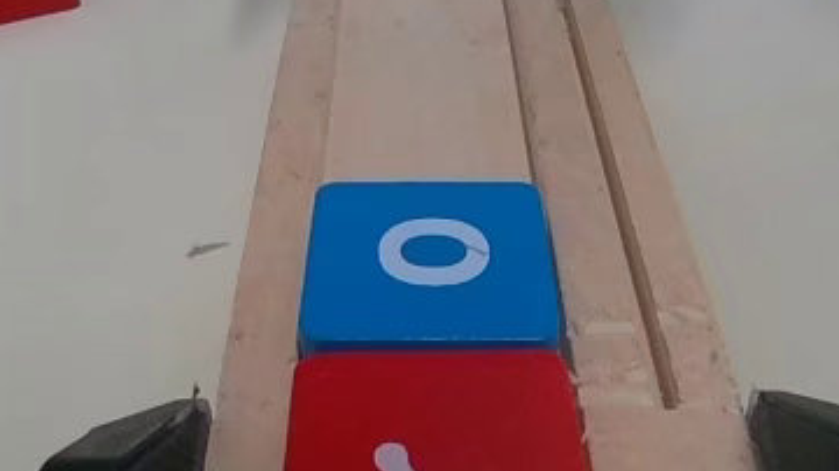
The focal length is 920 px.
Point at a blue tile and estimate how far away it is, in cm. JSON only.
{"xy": [420, 264], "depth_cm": 11.0}
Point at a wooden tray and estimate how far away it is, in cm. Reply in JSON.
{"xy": [446, 59], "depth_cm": 15.9}
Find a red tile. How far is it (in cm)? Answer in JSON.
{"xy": [436, 467], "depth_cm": 8.8}
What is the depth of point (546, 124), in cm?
14.2
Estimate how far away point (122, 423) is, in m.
0.097
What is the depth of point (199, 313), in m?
0.131
